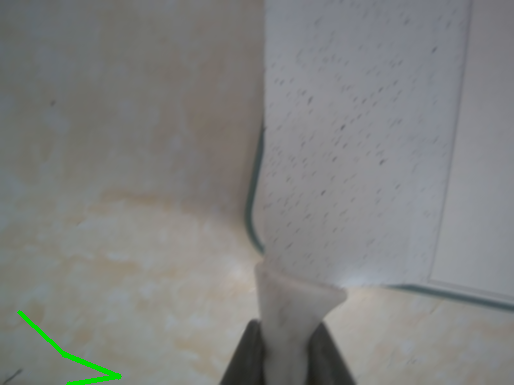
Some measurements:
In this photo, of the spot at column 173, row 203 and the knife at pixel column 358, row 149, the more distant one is the spot at column 173, row 203.
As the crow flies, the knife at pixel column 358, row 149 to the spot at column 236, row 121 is 3.6 in.
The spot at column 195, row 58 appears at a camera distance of 5.7 in.
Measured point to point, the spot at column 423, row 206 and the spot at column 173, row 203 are 5.8 in apart.
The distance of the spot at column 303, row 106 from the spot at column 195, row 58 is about 4.0 in.
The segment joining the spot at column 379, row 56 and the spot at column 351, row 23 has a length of 0.6 in.
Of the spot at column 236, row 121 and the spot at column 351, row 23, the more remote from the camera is the spot at column 236, row 121.
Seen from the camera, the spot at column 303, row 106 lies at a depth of 3.1 in.
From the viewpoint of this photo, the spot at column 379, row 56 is 2.9 in away.
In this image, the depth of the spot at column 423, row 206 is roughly 3.3 in.
